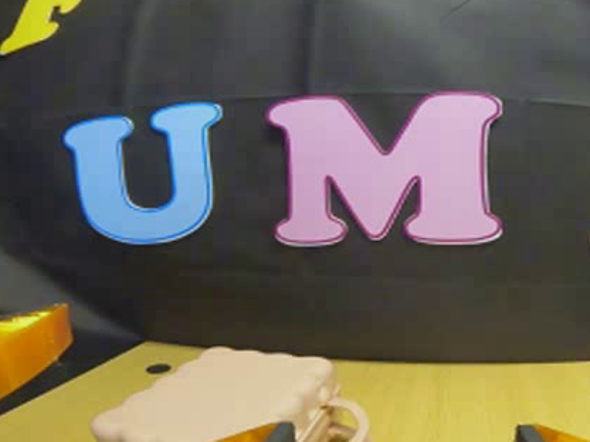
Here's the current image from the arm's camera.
Input: Tell me how much more distant the point at (x=112, y=108) is than the point at (x=541, y=393). A rough figure will do. Answer in a sentence.
Output: The depth offset of the point at (x=112, y=108) relative to the point at (x=541, y=393) is 0.17 meters.
Input: Next, the distance between the point at (x=491, y=286) and the point at (x=467, y=41). A rough figure will do. Answer in a sentence.
Output: Taking depth into account, the point at (x=491, y=286) and the point at (x=467, y=41) are 0.46 meters apart.
Input: Give an estimate of the distance between the point at (x=522, y=241) and the point at (x=541, y=393). A rough figure will do. Answer in a sentence.
Output: The 3D distance between the point at (x=522, y=241) and the point at (x=541, y=393) comes to 0.29 meters.
Input: How far from the point at (x=407, y=296) is the point at (x=112, y=108)? A rough figure will do. Answer in a sentence.
Output: As the crow flies, the point at (x=112, y=108) to the point at (x=407, y=296) is 0.66 meters.
Input: Estimate the camera's range to the point at (x=429, y=12). A rough figure will do. Answer in a sentence.
Output: In this image, the depth of the point at (x=429, y=12) is roughly 0.63 meters.
Input: Please tell me the depth of the point at (x=407, y=296) as seen from the camera. A rough figure will do. Answer in a sentence.
Output: Looking through the camera, the point at (x=407, y=296) is about 0.73 meters away.
Input: For this image, is the point at (x=522, y=241) less than 1 meter away from the camera?
Output: Yes
